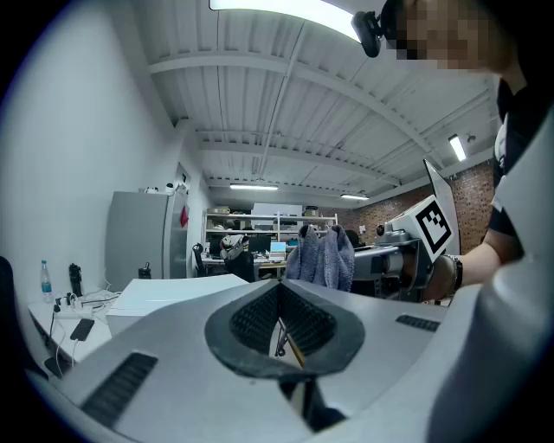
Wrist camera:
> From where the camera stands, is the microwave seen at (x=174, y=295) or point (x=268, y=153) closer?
The microwave seen at (x=174, y=295) is the nearer one.
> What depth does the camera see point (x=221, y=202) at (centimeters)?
396.8 cm.
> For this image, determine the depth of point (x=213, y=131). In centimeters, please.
Somewhere near 178.7 cm.
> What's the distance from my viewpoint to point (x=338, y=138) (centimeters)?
It's 198.5 cm away.
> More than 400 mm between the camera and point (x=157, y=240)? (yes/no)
yes
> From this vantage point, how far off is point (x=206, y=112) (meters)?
About 1.447 m.
